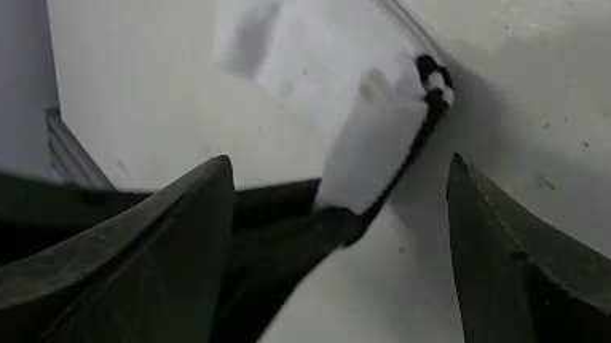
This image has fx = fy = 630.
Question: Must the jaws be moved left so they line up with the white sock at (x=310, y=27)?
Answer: Yes

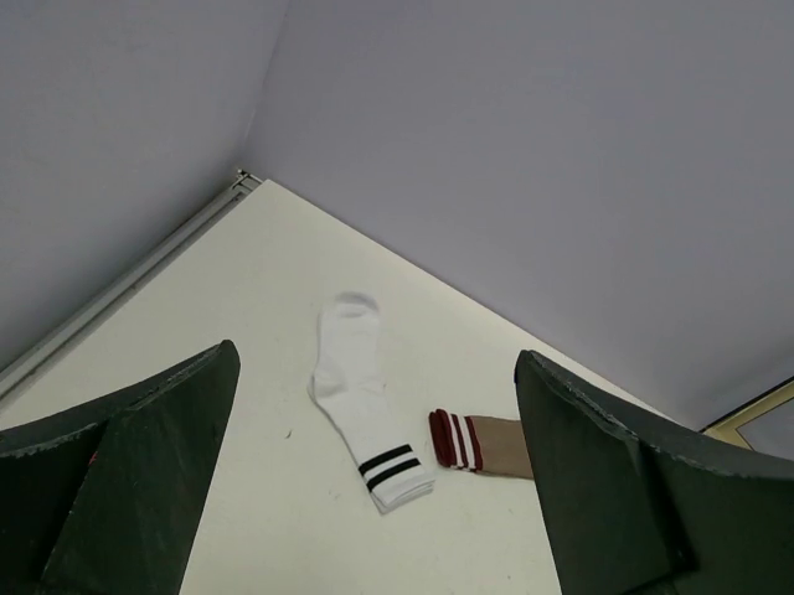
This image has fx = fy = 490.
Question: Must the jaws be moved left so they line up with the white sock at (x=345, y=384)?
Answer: Yes

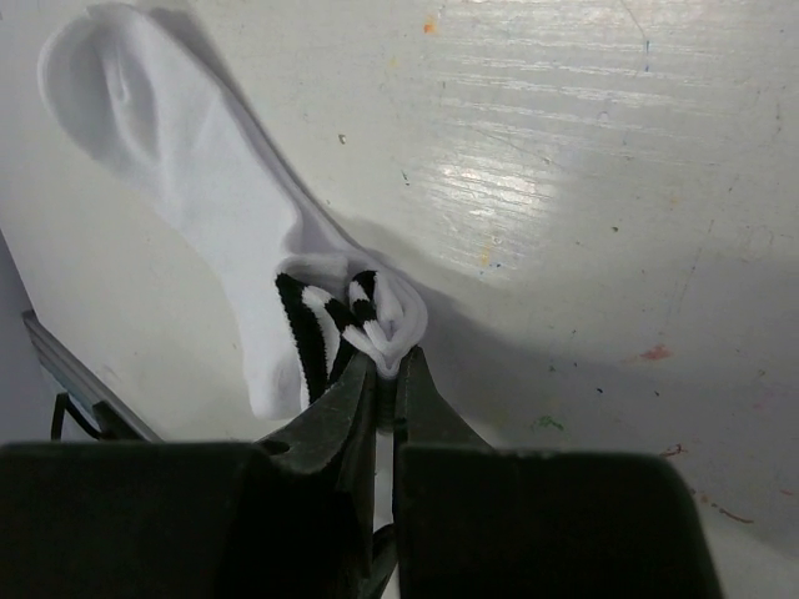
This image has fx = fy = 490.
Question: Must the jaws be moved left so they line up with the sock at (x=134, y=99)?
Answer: Yes

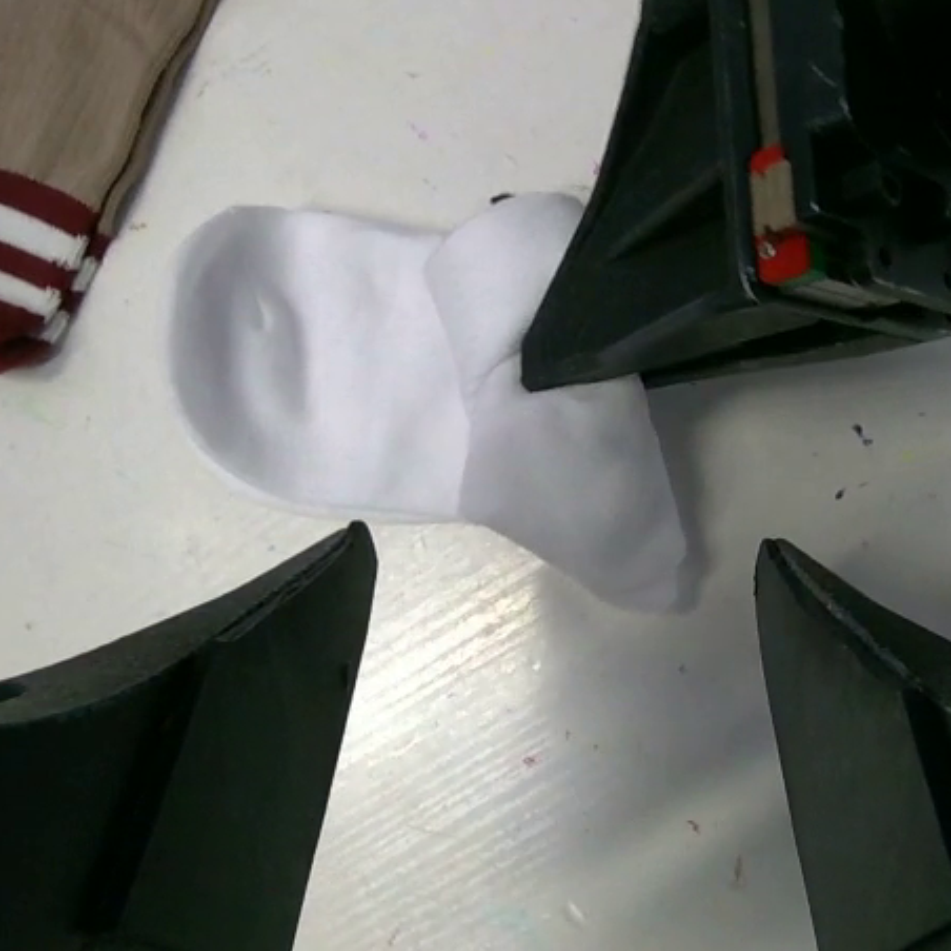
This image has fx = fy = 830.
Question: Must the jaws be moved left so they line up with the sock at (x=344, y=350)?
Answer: Yes

